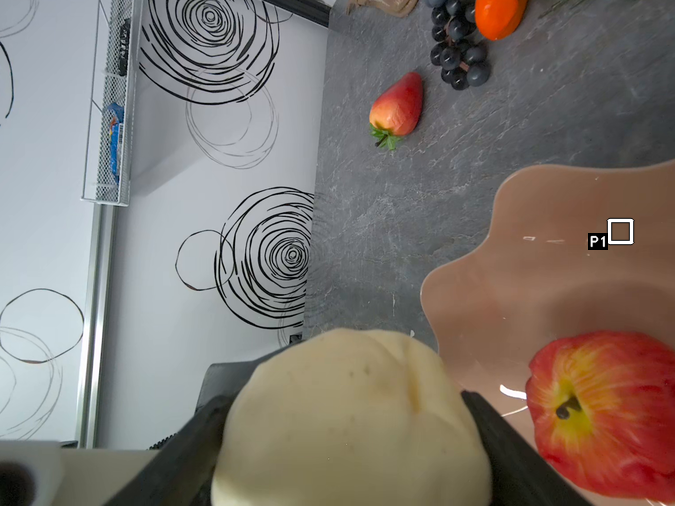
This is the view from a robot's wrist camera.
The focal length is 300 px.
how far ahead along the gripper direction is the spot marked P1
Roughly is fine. That'd be 3 in.
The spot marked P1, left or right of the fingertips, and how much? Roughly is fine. Around 5 in right.
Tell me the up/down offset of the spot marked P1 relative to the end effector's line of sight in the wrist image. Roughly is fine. It's 1 in up.
